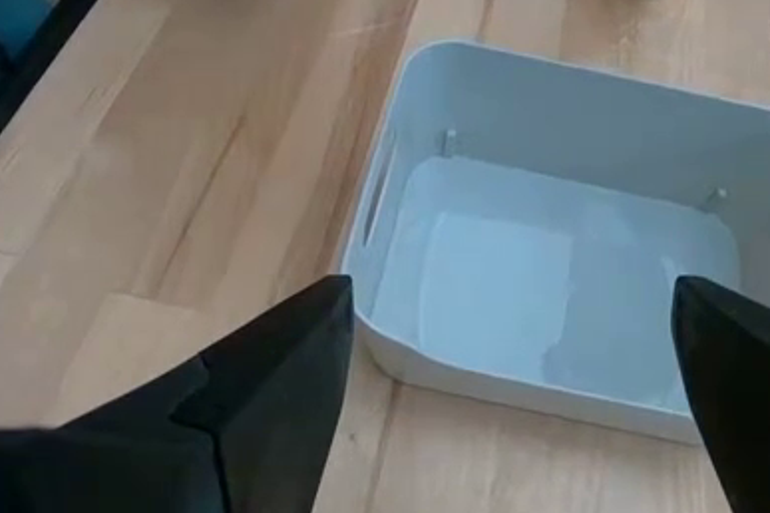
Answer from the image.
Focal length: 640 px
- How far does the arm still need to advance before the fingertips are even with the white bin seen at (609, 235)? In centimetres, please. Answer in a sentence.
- The gripper's remaining advance to be level with the white bin seen at (609, 235) is 20.9 cm.
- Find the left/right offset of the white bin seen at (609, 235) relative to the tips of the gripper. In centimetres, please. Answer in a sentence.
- Compared with the fingertips, the white bin seen at (609, 235) sits off to the side by 6.9 cm to the right.
